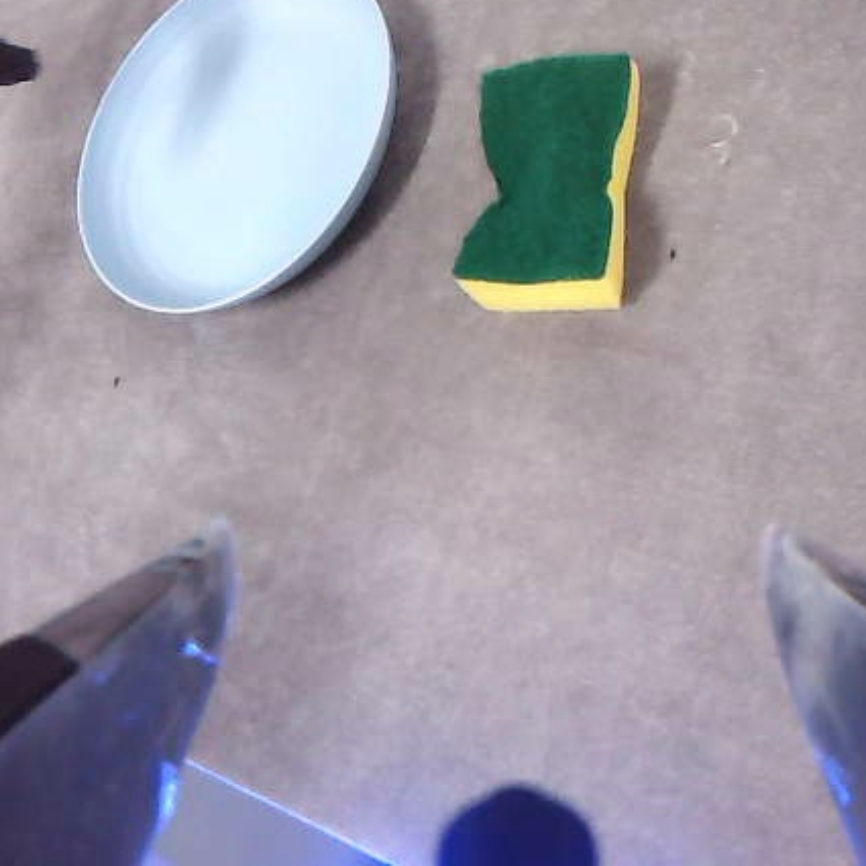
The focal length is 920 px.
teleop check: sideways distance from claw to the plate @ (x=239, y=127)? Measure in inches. 5.4 inches to the left
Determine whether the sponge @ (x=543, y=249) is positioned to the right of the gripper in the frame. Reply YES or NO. YES
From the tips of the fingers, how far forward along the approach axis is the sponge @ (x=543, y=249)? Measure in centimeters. 23.2 centimeters
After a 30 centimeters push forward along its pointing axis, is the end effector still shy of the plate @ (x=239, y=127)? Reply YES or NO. YES
